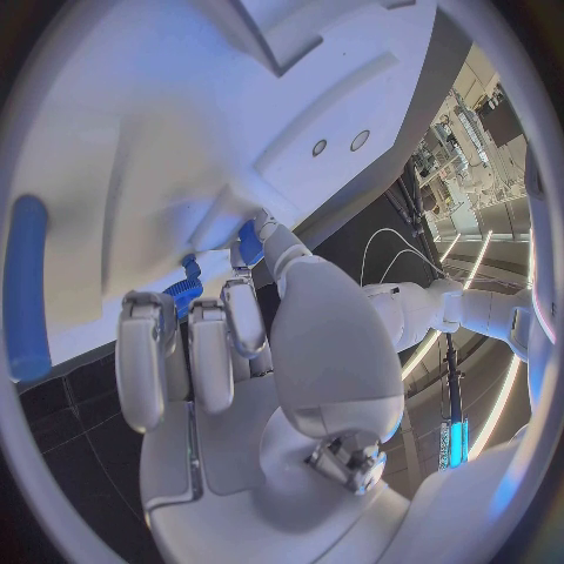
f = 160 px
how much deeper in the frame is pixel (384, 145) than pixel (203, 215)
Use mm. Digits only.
45
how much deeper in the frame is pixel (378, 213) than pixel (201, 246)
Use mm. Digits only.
440
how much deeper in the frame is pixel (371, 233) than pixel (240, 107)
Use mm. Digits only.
529
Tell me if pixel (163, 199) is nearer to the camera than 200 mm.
yep
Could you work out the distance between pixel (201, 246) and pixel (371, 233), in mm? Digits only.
665
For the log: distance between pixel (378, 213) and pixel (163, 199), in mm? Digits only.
711
